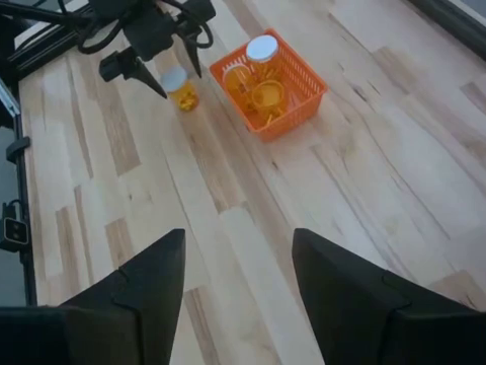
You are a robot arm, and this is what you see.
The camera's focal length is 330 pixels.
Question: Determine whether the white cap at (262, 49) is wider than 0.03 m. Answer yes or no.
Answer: yes

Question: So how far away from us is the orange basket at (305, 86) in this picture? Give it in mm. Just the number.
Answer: 473

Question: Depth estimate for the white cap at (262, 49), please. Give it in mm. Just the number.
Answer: 464

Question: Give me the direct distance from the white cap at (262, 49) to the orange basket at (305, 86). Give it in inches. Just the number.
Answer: 3.2

